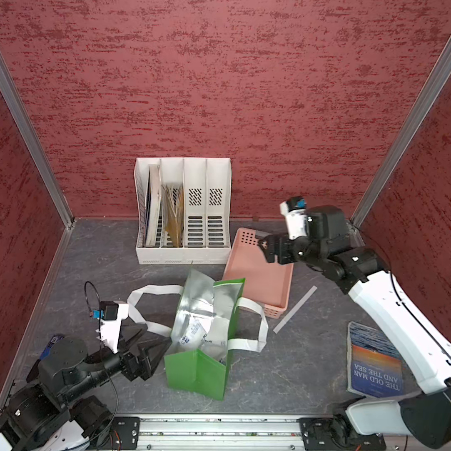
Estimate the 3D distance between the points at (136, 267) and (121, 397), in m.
0.429
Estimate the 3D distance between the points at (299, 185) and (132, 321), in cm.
80.7
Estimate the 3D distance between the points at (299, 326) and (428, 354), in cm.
52.8
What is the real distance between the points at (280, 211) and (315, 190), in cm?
54.8
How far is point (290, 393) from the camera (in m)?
0.821
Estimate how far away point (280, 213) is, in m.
0.697
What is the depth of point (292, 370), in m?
0.860
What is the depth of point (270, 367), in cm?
86.6
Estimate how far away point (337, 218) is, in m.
0.554
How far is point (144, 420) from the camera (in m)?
0.786
